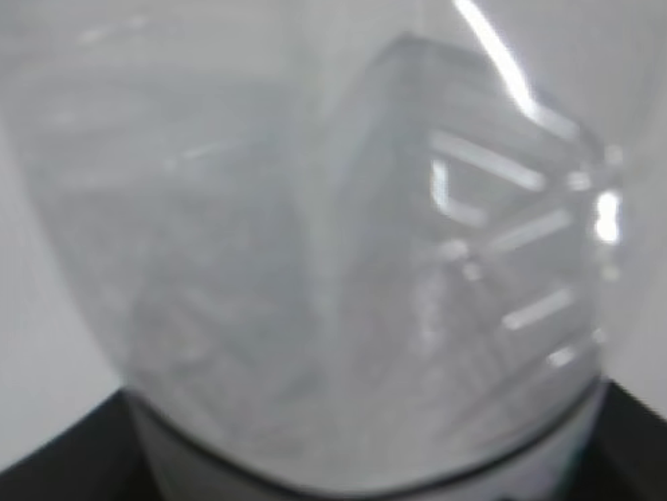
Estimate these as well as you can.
Can you tell how far the point at column 144, row 446 is from the camera? Round it.
Answer: 8 centimetres.
What is the depth value of the point at column 632, row 493? Round it.
Answer: 7 centimetres.
Between the point at column 609, row 456 and the point at column 144, row 446, what's the distance? Round it.
Answer: 5 centimetres.
